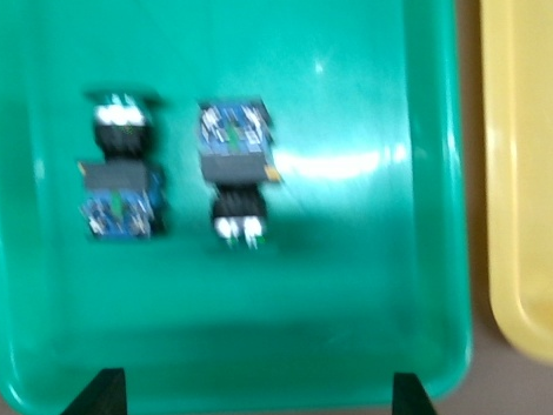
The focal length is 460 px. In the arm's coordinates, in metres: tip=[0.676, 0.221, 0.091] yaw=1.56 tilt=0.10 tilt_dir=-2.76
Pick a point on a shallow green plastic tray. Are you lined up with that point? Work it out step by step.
Shallow green plastic tray: at (331, 27)
Going straight down, the gripper lands at: (279, 320)
Error right in the image ~ 0.031 m
Error up in the image ~ 0.162 m
Image right, in the arm's axes = (cos(yaw), sin(yaw)) = (cos(1.56), sin(1.56)) = (0.011, 1.000)
Image up, in the arm's axes = (-sin(yaw), cos(yaw)) = (-1.000, 0.011)
Move = error right * image right + error up * image up = 0.031 * (0.011, 1.000) + 0.162 * (-1.000, 0.011) = (-0.162, 0.033) m
Target = tip + move = (0.676, 0.221) + (-0.162, 0.033) = (0.514, 0.254) m
Distance to move = sqrt((-0.162)**2 + 0.033**2) = 0.165 m
Lined up (within 0.02 m)? 0.165 >= 0.02, so no
